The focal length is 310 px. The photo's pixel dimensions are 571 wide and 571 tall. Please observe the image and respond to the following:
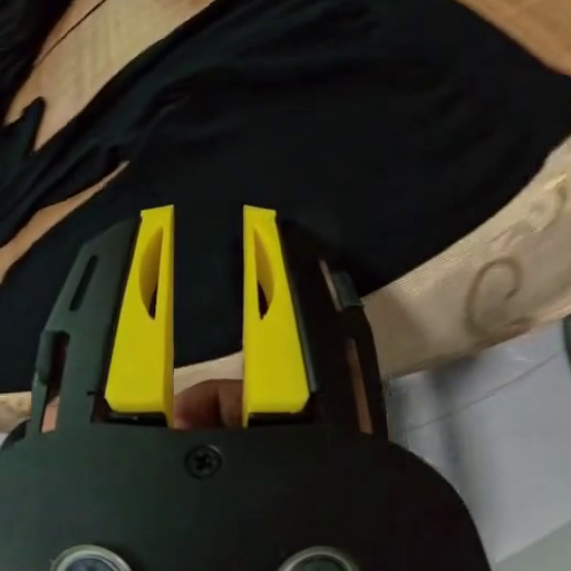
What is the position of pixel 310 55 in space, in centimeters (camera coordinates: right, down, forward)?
(3.5, -21.6, 24.8)

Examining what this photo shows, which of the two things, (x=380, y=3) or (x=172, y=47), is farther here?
(x=172, y=47)

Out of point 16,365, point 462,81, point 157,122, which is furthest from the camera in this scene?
point 16,365

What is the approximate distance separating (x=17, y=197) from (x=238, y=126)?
440 millimetres

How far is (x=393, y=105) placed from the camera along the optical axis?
0.222m

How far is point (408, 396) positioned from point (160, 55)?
2.907ft

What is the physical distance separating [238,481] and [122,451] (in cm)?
2.1

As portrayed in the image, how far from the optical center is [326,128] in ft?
0.773

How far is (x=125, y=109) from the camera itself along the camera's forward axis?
13.07 inches

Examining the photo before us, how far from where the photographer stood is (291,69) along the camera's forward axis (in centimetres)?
25.0

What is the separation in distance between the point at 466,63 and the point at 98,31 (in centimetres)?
68.2

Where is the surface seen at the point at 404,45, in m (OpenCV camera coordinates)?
(0.123, -0.208, 0.223)

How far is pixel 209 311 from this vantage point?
25.0cm

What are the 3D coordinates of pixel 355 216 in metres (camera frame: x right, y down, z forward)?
(0.052, -0.048, 0.222)

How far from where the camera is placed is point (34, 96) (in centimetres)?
47.5

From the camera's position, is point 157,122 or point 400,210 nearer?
point 400,210

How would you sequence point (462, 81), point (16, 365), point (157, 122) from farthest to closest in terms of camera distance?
point (16, 365)
point (157, 122)
point (462, 81)

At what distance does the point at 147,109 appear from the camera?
0.949ft

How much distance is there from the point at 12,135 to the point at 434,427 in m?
1.224

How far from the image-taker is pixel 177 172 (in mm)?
274

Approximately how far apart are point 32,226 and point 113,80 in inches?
10.59

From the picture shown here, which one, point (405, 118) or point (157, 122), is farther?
point (157, 122)

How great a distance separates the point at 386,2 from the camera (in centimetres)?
23.4
